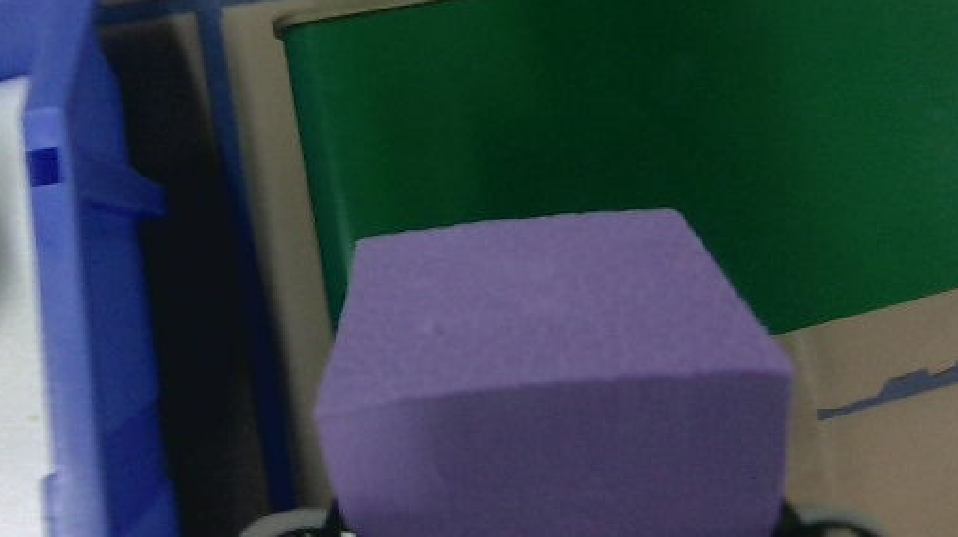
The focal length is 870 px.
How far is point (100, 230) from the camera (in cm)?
28.2
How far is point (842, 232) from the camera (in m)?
0.335
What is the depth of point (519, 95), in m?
0.327
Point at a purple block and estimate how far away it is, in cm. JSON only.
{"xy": [551, 415], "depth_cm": 10.4}
